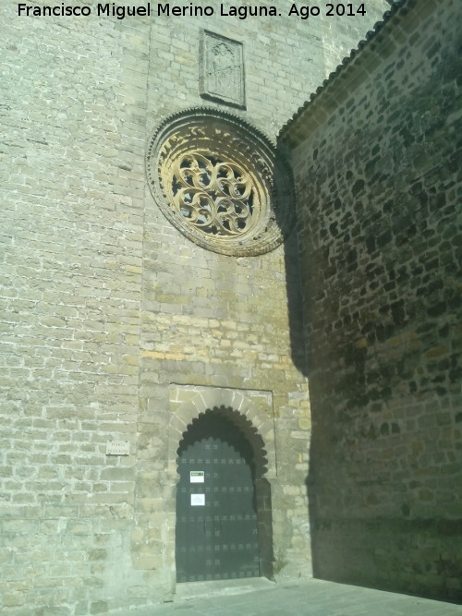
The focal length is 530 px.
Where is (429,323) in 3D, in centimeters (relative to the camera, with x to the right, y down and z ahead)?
(222, 18, 595)

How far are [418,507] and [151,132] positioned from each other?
20.4 feet

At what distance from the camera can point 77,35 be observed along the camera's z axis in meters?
7.86

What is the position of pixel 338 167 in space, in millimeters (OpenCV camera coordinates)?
(1621, -2114, 7988)

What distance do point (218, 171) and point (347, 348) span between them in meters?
3.73

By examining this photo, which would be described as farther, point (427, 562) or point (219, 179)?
point (219, 179)

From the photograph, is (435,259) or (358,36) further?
(358,36)

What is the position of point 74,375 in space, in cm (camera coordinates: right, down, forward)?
(-184, 79, 624)

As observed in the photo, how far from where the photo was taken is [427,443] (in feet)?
19.0

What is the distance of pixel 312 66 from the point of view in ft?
33.2

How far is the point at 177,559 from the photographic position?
6648mm

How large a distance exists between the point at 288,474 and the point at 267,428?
0.68 metres

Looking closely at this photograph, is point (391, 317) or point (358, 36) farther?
point (358, 36)

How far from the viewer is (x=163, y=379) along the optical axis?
6.84m

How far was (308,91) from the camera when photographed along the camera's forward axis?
32.2ft

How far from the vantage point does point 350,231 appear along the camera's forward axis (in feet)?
24.6

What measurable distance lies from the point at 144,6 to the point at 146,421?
22.1 feet

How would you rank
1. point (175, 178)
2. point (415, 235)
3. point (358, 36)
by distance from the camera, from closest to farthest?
point (415, 235)
point (175, 178)
point (358, 36)

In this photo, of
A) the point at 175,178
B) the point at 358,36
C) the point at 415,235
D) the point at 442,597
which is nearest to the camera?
the point at 442,597

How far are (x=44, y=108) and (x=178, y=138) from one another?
2.12m

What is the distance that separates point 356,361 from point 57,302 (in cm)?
388

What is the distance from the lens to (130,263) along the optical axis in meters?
7.04

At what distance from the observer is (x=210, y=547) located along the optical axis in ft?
22.6
